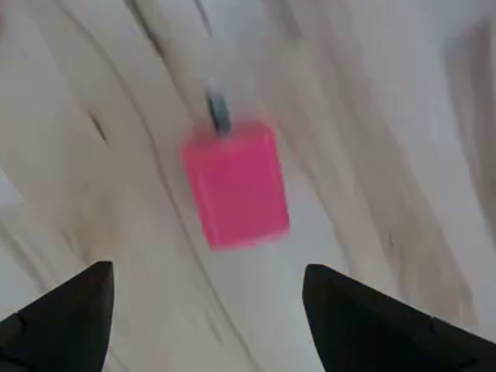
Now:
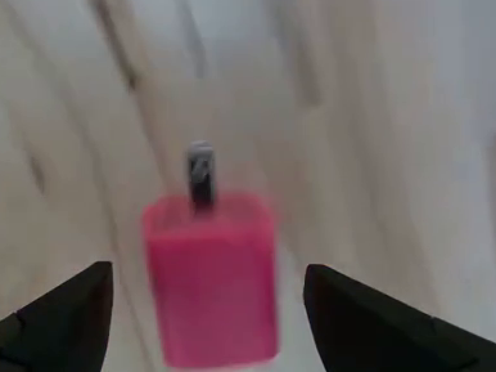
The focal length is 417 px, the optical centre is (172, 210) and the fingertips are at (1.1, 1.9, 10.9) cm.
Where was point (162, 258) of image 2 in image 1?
[198, 172]
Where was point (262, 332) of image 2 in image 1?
[277, 212]
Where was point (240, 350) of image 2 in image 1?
[263, 225]
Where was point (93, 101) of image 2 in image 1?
[132, 67]
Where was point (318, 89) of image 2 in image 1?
[299, 32]
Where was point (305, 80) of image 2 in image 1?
[288, 26]
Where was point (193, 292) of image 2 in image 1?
[223, 192]
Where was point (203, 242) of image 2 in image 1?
[227, 157]
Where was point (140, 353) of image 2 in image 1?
[188, 246]
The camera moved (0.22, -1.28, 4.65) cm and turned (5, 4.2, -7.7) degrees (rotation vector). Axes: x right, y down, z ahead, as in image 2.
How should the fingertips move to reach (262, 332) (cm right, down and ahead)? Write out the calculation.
Match in image 1: (277, 212)
Lens distortion: small
Corrected for the turn = (277, 212) rotated by (-5, -4.2, 7.7) degrees = (242, 260)
Disparity in y = 260 − 332 = -72 px
Pixels from centre = 260 − 210 = 50 px
Depth = (focal length × move down − pixels from centre × move ahead) / disparity = (417 × (-1.28) − 50 × 4.65) / (-72) = (-533.76 − 232.5) / (-72) = -766.26 / (-72) = 10.6 cm
Right of the camera = (x − centre x) × depth / focal length = (262 − 172) × 10.6 / 417 = 2.3 cm
Down from the camera = (y − centre y) × depth / focal length = (332 − 210) × 10.6 / 417 = 3.1 cm
Offset = (right, down, depth) − fingertips = (2.3, 3.1, 10.6) − (1.1, 1.9, 10.9) = (1.2, 1.2, -0.3) cm
Between the fingers? maybe
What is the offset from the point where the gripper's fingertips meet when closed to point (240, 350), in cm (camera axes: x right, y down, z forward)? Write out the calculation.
Match in image 1: (263, 225)
Lens distortion: small
Corrected for the turn = (263, 225) rotated by (-5, -4.2, 7.7) degrees = (227, 271)
Disparity in y = 271 − 350 = -79 px
Pixels from centre = 271 − 210 = 61 px
Depth = (focal length × move down − pixels from centre × move ahead) / disparity = (417 × (-1.28) − 61 × 4.65) / (-79) = (-533.76 − 283.65) / (-79) = -817.41 / (-79) = 10.3 cm
Right of the camera = (x − centre x) × depth / focal length = (240 − 172) × 10.3 / 417 = 1.7 cm
Down from the camera = (y − centre y) × depth / focal length = (350 − 210) × 10.3 / 417 = 3.5 cm
Offset = (right, down, depth) − fingertips = (1.7, 3.5, 10.3) − (1.1, 1.9, 10.9) = (0.6, 1.6, -0.6) cm
Between the fingers? maybe
